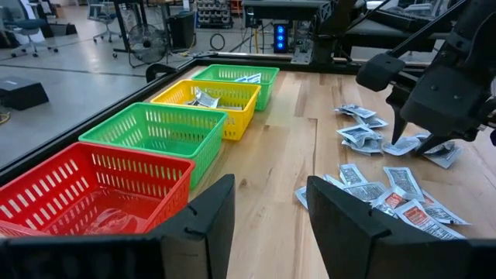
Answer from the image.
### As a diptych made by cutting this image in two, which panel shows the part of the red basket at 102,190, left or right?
Left

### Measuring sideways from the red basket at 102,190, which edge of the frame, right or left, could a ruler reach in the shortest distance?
Left

